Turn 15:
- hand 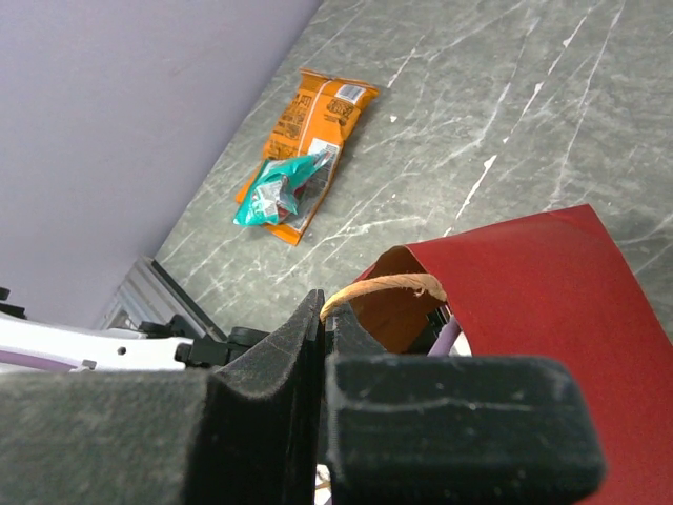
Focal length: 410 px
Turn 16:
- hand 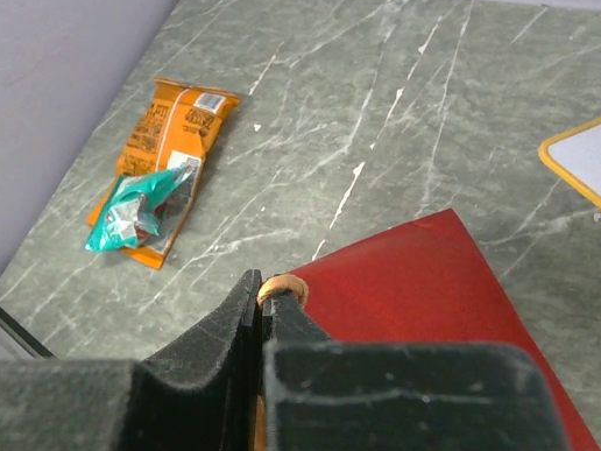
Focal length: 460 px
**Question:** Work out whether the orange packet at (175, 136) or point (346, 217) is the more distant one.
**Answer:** the orange packet at (175, 136)

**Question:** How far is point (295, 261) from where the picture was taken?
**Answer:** 571 millimetres

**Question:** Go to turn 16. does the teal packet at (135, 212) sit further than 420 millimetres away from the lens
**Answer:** yes

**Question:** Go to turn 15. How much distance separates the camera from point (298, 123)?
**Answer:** 694 millimetres

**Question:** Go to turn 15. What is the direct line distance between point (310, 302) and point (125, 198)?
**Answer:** 753 millimetres

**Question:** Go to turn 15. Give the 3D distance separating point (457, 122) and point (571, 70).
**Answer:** 154 millimetres

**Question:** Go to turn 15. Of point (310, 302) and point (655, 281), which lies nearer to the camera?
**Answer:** point (310, 302)

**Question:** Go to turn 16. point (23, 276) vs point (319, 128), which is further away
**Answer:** point (23, 276)

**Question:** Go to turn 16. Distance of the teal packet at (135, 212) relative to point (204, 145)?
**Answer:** 137 millimetres

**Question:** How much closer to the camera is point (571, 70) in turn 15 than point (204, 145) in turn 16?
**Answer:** 125 millimetres

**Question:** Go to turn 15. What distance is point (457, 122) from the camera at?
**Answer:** 587 millimetres

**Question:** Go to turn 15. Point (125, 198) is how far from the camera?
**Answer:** 768 millimetres

